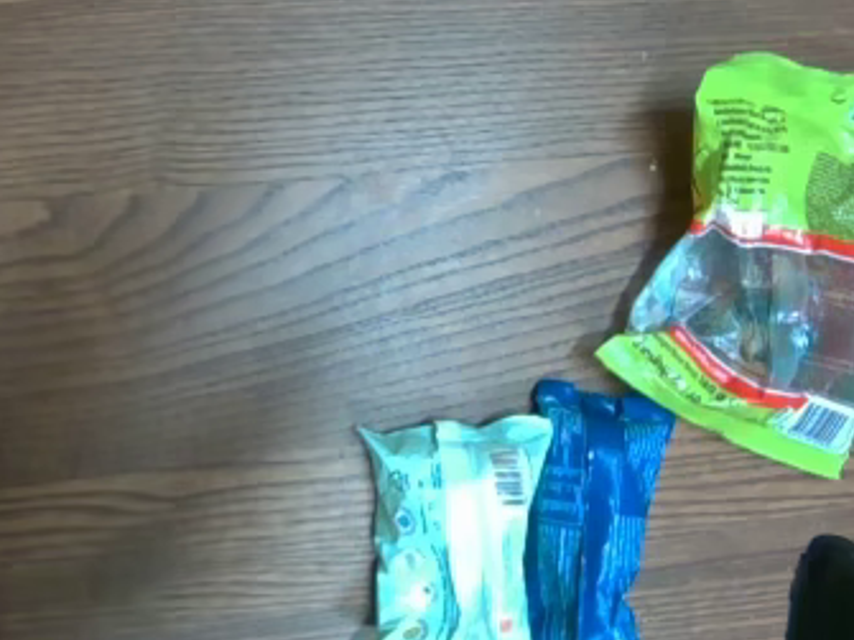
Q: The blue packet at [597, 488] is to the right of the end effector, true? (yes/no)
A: yes
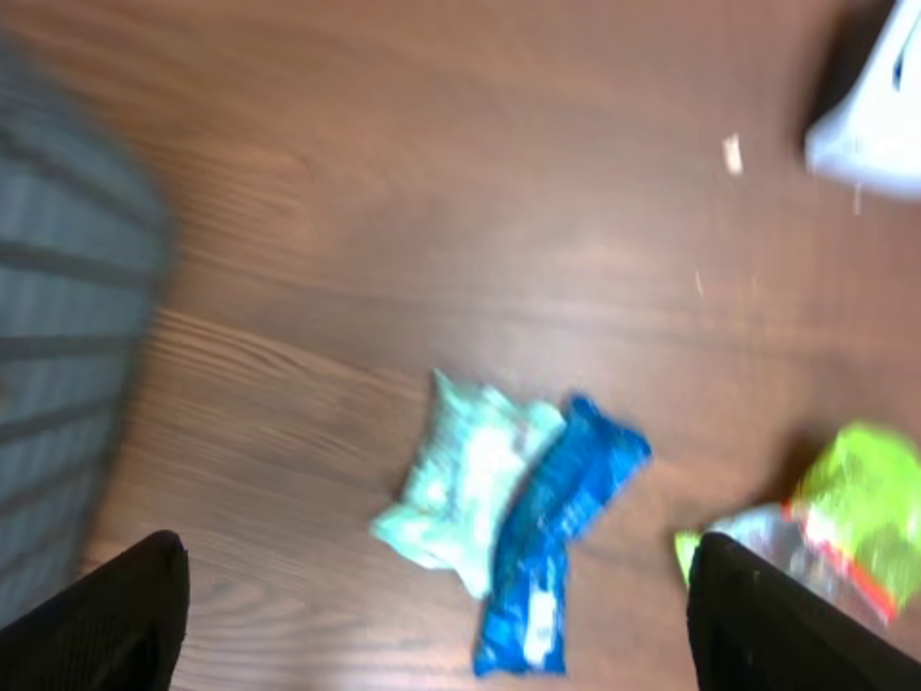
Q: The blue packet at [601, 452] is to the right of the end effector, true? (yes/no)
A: yes
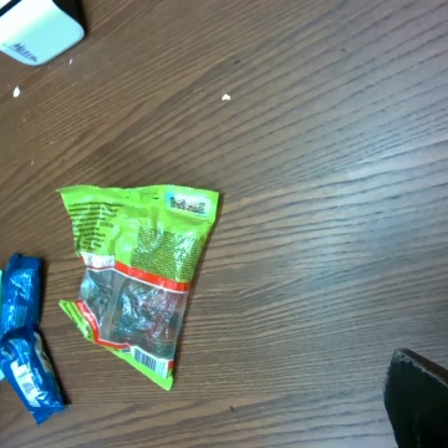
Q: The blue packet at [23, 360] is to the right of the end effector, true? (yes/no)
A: no
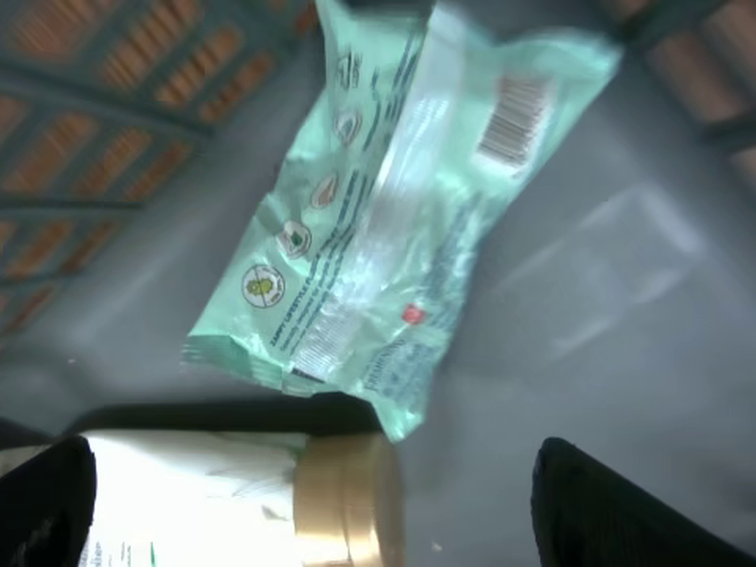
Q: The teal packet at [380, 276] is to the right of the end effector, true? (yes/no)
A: yes
